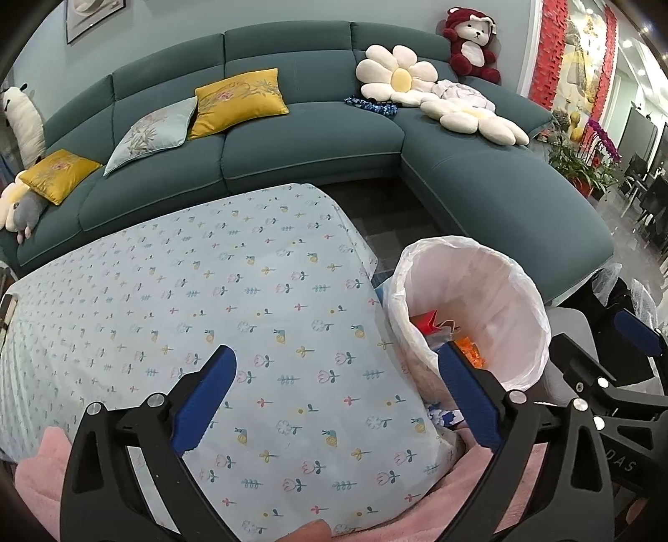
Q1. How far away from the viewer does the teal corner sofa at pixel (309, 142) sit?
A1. 81.4 centimeters

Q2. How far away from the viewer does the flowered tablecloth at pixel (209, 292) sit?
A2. 34.5 centimeters

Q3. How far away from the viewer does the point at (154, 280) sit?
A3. 35.8 centimeters

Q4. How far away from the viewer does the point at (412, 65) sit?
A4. 106.9 centimeters

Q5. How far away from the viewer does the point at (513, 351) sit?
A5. 32.7 centimeters

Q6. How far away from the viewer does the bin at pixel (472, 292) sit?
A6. 43.1 centimeters

